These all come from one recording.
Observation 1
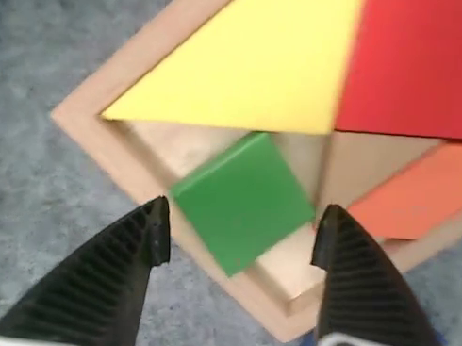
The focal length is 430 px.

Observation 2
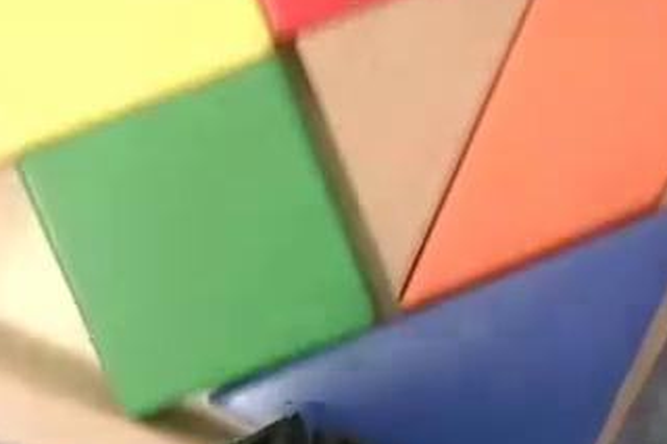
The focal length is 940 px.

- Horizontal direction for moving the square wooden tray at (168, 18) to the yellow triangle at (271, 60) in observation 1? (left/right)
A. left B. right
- B. right
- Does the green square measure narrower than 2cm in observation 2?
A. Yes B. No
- B. No
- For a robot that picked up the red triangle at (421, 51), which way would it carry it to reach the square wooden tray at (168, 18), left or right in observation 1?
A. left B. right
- A. left
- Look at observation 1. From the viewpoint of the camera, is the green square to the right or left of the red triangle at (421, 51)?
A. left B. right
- A. left
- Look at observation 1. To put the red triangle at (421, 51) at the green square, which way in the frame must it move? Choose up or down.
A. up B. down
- B. down
